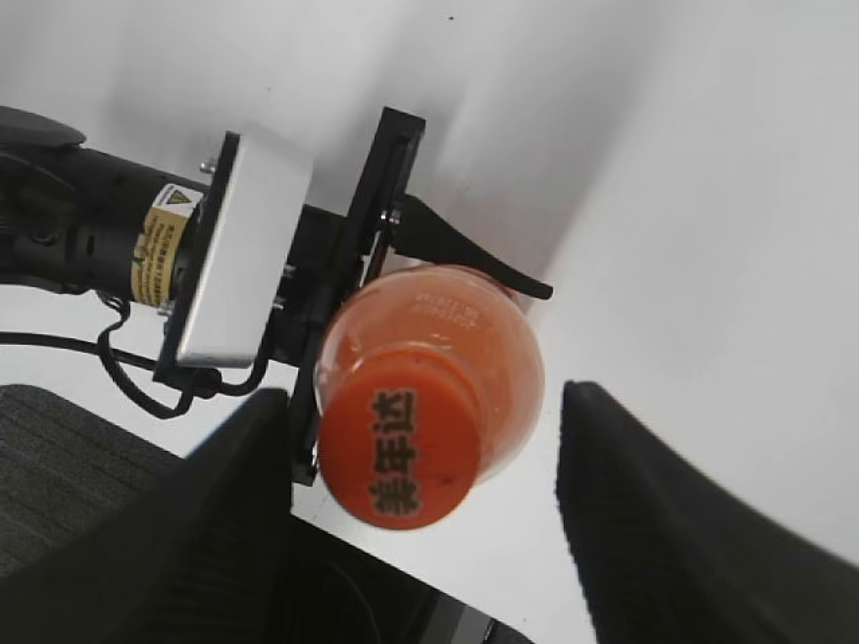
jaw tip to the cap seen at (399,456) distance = 1 cm
